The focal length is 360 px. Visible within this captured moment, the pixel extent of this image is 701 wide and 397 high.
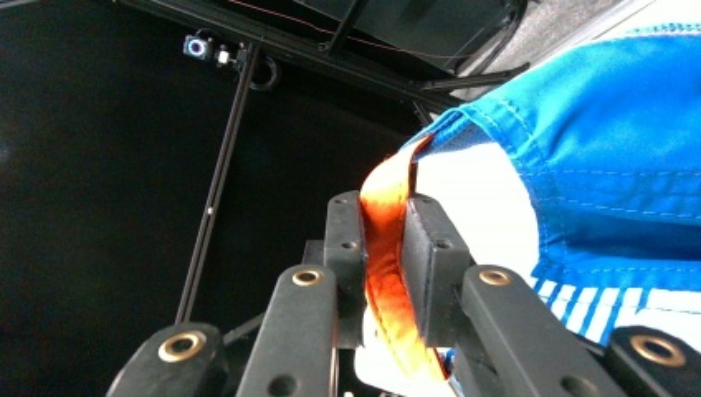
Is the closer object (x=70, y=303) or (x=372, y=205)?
(x=372, y=205)

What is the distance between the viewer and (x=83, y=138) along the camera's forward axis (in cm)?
115.5

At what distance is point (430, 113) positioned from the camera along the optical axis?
1717mm

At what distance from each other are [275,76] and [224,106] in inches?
10.46

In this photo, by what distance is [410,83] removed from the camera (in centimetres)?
169.7

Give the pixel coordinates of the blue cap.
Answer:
(612, 156)

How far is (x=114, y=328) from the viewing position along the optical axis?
1059mm

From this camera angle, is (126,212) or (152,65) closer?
(126,212)

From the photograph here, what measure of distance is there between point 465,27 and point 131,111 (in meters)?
1.498

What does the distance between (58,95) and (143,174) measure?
1.197 ft

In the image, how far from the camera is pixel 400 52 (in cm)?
172.8

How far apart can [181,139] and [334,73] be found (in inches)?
27.74

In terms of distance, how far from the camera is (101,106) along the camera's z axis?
1204mm

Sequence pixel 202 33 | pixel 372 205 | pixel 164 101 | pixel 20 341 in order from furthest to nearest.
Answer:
pixel 202 33 → pixel 164 101 → pixel 20 341 → pixel 372 205

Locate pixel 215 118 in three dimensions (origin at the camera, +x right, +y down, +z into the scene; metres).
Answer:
(-0.506, -0.301, 1.353)

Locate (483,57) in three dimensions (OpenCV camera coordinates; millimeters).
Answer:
(724, -763, 1937)

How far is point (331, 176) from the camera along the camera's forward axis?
1.498 m

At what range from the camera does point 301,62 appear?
60.61 inches
